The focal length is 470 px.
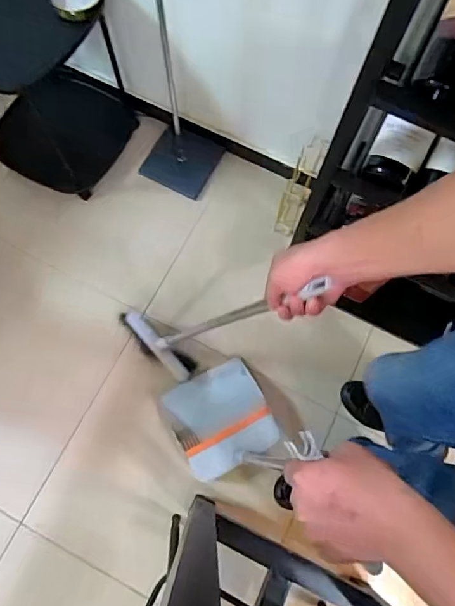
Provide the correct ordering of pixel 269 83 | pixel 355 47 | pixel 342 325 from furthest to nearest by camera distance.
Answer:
pixel 342 325, pixel 269 83, pixel 355 47

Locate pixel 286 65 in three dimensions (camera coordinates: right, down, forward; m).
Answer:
(0.151, -0.612, 1.181)

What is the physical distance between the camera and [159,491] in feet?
4.212

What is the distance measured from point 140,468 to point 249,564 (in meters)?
0.379

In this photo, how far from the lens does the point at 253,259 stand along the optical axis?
147.1 cm

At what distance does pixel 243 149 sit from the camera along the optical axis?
4.860ft

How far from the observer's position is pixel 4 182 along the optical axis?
1416 mm

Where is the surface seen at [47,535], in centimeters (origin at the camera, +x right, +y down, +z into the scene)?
(-46.0, 59.0, 126.0)

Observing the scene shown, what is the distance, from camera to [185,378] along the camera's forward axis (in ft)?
4.152

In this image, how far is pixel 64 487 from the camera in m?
1.278

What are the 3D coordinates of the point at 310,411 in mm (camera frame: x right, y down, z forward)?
(227, 293, 1322)

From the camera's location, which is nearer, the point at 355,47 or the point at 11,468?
the point at 355,47

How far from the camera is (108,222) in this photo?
1.481m

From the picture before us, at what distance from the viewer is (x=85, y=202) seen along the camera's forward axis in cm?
147.8

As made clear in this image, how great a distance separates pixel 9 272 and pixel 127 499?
2.366 feet

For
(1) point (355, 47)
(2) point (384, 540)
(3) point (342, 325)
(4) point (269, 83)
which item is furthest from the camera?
(3) point (342, 325)

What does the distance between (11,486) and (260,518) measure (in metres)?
0.664

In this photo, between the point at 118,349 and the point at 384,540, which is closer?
the point at 384,540

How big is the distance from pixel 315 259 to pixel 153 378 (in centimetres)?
91.4

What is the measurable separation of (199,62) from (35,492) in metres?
1.212

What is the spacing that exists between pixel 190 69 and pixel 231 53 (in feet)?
0.385

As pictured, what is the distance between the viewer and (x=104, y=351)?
1.465 m

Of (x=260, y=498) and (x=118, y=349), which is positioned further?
(x=118, y=349)
